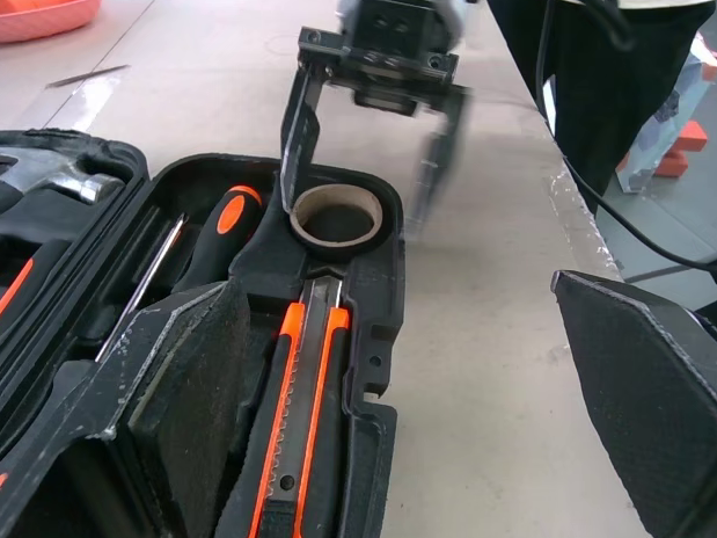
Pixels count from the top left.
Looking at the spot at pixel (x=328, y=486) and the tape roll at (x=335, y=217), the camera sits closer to the spot at pixel (x=328, y=486).
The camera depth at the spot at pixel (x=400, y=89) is 23 centimetres.
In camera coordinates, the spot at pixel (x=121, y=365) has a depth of 6 centimetres.
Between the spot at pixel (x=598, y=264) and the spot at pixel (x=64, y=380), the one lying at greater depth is the spot at pixel (x=598, y=264).
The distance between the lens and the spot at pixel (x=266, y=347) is 19 centimetres.
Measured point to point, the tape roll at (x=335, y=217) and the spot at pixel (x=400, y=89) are 7 centimetres apart.
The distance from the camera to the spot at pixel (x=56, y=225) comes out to 21 centimetres.
